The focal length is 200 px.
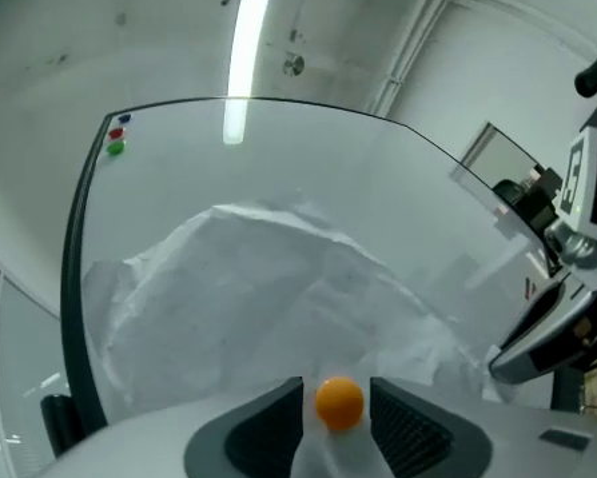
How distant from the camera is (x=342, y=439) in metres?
0.07

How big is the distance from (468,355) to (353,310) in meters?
0.12

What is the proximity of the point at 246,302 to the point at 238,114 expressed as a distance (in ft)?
1.40

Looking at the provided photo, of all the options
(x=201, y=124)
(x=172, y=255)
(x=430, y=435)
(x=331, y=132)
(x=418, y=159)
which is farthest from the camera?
(x=418, y=159)

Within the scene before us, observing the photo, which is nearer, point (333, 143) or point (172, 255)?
point (172, 255)

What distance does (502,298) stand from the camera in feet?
0.59

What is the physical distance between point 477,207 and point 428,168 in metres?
0.17

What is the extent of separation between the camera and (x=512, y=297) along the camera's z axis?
0.19m

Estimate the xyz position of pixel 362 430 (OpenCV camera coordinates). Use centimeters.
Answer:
(3.2, 10.8, 7.8)

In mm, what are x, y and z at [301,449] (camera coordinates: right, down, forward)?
(-4, 107, 70)

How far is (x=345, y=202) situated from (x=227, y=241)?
14.6 cm

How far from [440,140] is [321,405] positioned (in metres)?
2.79

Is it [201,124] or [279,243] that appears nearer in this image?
[279,243]

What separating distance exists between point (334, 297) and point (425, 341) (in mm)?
82

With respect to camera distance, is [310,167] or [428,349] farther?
[310,167]

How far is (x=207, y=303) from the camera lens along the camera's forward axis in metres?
0.12

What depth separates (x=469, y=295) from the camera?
0.17 m

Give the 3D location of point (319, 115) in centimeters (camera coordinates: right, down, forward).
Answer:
(4.8, -34.5, 53.7)

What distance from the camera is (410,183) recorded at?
0.34 m

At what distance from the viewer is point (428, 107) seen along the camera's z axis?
193.5 centimetres

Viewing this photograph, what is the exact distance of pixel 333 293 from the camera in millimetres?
143

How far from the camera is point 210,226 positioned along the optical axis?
15.4cm

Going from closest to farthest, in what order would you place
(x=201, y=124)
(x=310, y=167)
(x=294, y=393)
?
(x=294, y=393), (x=310, y=167), (x=201, y=124)
